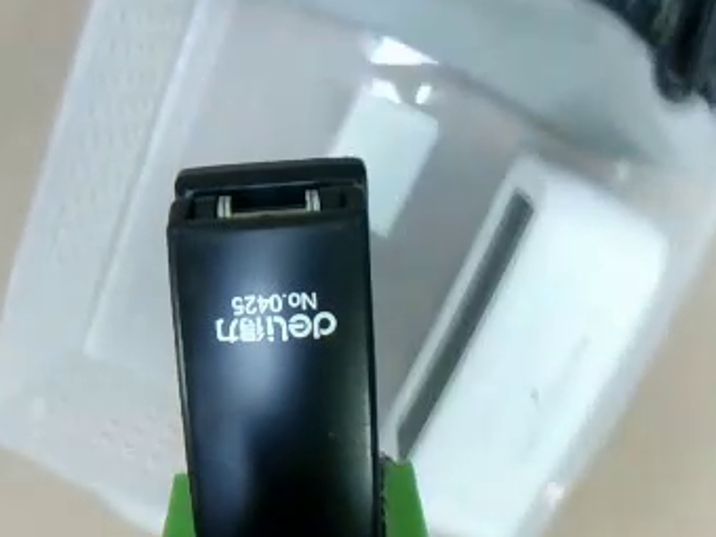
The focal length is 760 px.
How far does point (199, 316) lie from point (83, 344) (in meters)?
0.213

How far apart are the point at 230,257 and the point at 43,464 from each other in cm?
25.3

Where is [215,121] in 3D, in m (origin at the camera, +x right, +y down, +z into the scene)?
(-0.055, -0.059, 0.297)

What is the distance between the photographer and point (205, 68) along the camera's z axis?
29.7 centimetres

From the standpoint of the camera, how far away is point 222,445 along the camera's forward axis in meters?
0.114

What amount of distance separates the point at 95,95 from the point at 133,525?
195 mm

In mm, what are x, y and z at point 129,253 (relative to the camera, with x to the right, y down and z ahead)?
(-94, -6, 305)

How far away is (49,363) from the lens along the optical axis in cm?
30.4

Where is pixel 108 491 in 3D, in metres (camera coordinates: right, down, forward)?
(-0.106, 0.097, 0.307)

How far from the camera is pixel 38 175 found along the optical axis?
30.3cm

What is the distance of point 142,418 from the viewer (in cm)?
30.5

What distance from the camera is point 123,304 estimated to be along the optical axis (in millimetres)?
304

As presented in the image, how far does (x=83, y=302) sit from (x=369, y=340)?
220mm

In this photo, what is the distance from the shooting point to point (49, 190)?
29.9 cm

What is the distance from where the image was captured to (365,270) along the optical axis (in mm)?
115

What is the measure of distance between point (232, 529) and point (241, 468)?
0.010 meters

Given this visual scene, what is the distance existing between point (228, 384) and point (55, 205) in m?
0.223

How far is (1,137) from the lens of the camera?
0.300m
